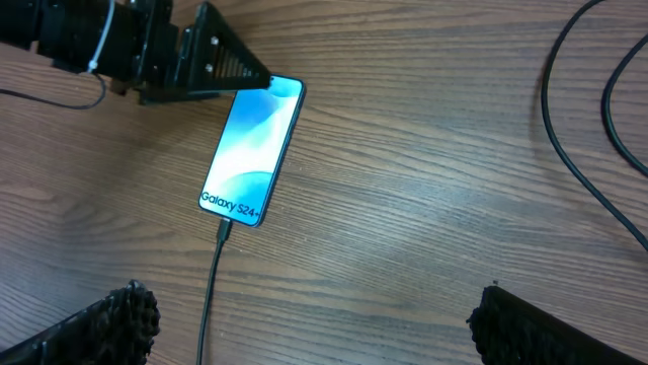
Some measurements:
the phone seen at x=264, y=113 L-R distance from jaws (meters): left by 0.060
the phone forward offset from the jaw tips along the gripper's pointing direction (meters): 0.269
